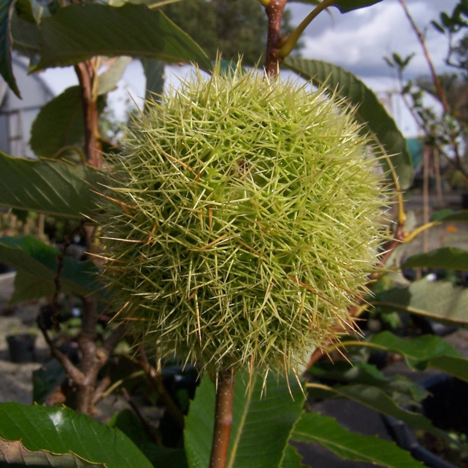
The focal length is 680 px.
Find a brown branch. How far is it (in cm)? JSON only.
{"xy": [90, 112], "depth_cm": 27.4}
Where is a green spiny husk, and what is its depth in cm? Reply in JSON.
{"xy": [240, 221], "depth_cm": 18.2}
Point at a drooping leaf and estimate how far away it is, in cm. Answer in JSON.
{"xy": [114, 36], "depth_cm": 23.4}
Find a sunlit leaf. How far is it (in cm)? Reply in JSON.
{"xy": [362, 113], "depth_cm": 26.0}
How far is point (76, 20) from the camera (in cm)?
22.9
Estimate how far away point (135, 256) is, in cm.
18.9
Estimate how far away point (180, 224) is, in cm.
18.3
